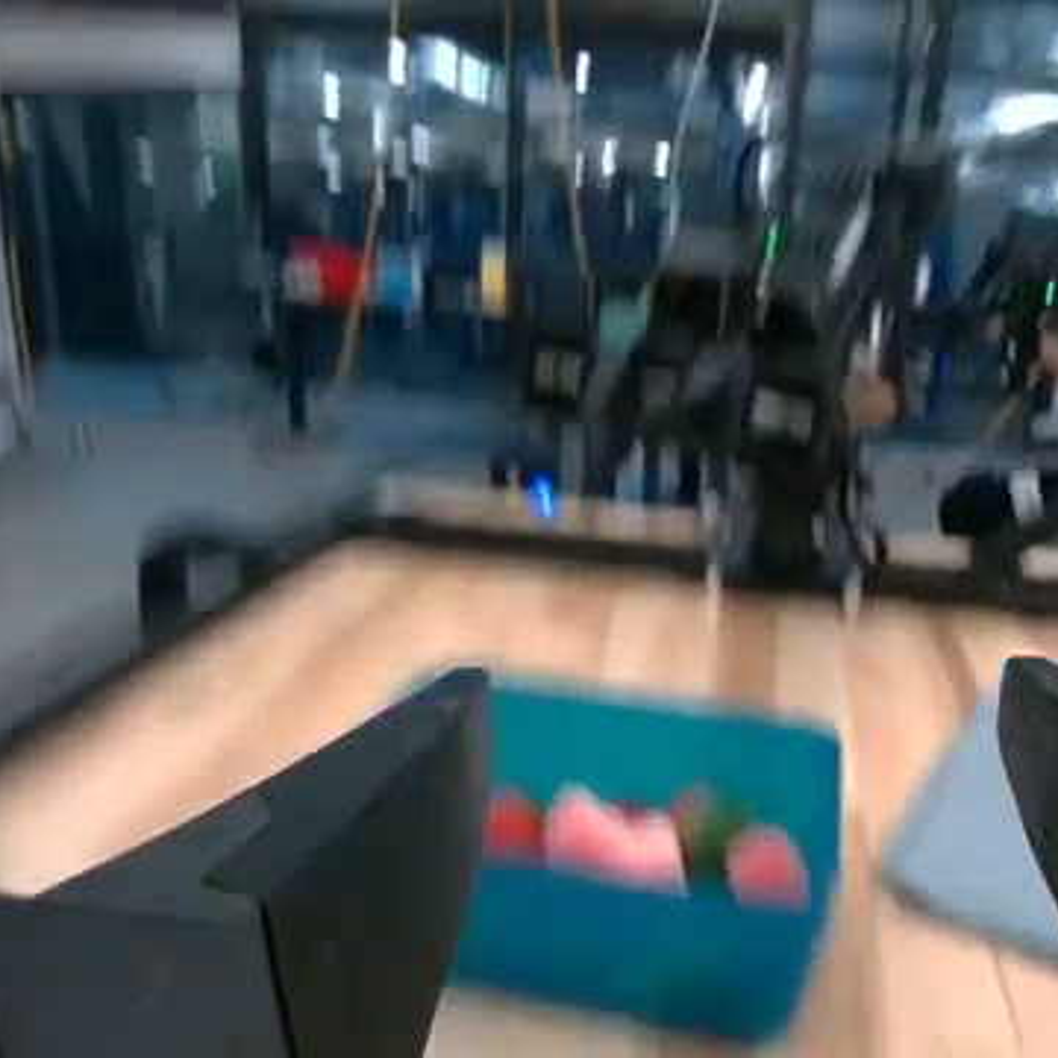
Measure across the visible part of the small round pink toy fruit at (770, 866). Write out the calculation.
Actual size ≈ 3.0 cm
Edge pixels: (727, 866), (803, 866)
Apparent size = 803 - 727 = 76 px
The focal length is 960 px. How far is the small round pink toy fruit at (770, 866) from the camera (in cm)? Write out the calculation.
Distance from the camera = focal length · actual size / apparent size = 960 · 3.0 / 76 = 37.9 cm
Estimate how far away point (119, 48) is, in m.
4.20
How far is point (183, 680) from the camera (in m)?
0.55
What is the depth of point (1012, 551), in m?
0.74
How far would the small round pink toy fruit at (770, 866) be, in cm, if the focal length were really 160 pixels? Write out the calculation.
Distance from the camera = focal length · actual size / apparent size = 160 · 3.0 / 76 = 6.3 cm
